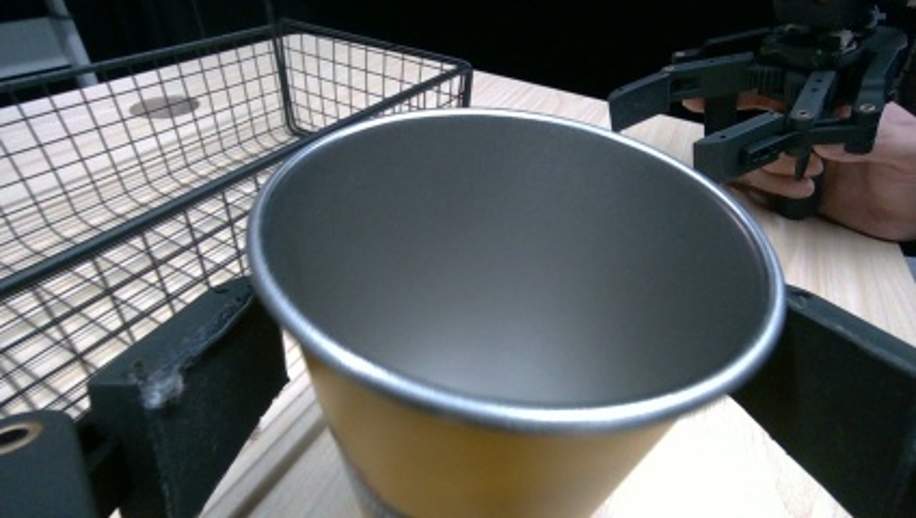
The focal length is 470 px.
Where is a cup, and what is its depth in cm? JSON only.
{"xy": [519, 324], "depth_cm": 13.4}
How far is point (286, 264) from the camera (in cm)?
7.2
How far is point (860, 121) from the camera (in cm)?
19.6
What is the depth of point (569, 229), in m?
0.120
